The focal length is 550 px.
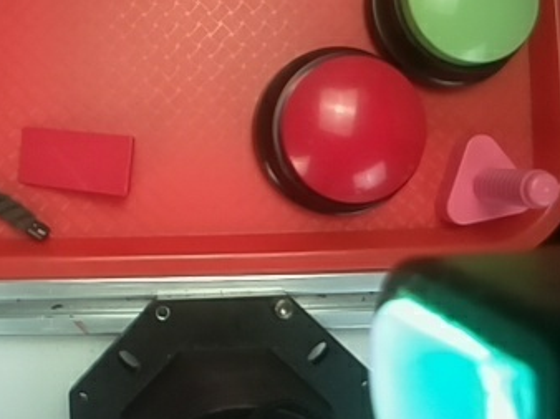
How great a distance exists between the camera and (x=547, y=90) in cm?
30.7

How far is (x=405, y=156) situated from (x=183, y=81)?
11.6 cm

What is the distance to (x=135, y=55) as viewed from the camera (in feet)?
0.897

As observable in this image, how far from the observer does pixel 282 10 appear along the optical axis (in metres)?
0.287

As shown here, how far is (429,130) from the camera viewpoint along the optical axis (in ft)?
0.998

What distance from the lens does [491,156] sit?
0.308m

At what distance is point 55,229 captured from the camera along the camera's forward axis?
27.0cm

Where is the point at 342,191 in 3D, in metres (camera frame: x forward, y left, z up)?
(0.266, -0.029, 0.008)

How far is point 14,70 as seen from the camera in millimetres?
262

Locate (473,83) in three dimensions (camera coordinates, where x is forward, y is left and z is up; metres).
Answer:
(0.303, -0.103, 0.066)

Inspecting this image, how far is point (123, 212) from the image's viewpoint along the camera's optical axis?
0.277m

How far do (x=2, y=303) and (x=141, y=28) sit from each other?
161 mm

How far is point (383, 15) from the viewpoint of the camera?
11.20 inches

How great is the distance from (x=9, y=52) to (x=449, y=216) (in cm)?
24.7

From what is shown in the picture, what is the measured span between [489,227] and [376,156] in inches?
3.42

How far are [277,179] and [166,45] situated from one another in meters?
0.091

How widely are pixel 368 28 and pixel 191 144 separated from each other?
11.3 centimetres

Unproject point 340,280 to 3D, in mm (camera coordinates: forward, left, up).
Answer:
(298, -31, -37)
